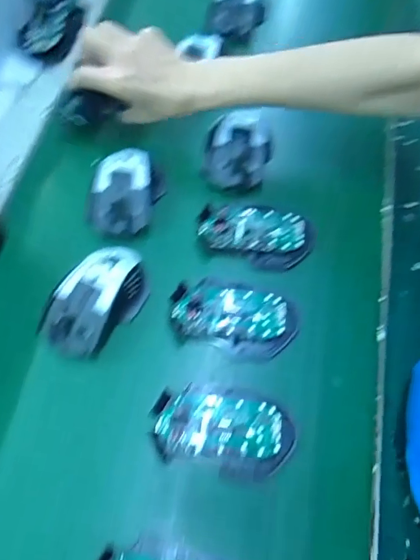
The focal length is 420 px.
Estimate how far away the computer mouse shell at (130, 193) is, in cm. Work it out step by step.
Edges: (128, 148), (128, 238)
Physical size ≈ 9.3 cm
Apparent size = 238 - 148 = 90 px
Distance from the camera = focal length * physical size / apparent size = 420 * 9.3 / 90 = 43.4 cm
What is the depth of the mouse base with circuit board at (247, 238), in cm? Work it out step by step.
Edges: (197, 223), (311, 248)
Physical size ≈ 11.9 cm
Apparent size = sqrt((311 - 197)^2 + (248 - 223)^2) = 117 px
Distance from the camera = focal length * physical size / apparent size = 420 * 11.9 / 117 = 42.7 cm
